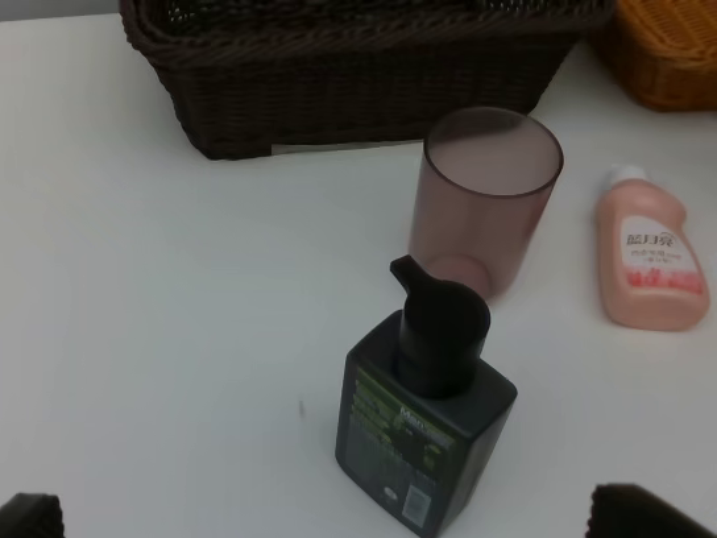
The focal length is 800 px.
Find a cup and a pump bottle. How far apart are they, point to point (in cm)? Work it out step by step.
Cup: pixel (489, 198), depth: about 40.6 cm
Pump bottle: pixel (423, 410), depth: about 31.7 cm
Difference in the image plane: about 10.7 cm
Depth difference = 40.6 - 31.7 = 8.9 cm
Total distance = sqrt(difference in the image plane^2 + depth difference^2) = sqrt(10.7^2 + 8.9^2) = 13.9 cm
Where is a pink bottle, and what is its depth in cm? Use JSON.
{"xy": [651, 252], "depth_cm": 47.0}
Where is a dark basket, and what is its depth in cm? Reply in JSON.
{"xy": [361, 67], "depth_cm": 50.4}
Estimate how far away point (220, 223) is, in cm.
53.4
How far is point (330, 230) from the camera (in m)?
0.533
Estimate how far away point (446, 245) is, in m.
0.447
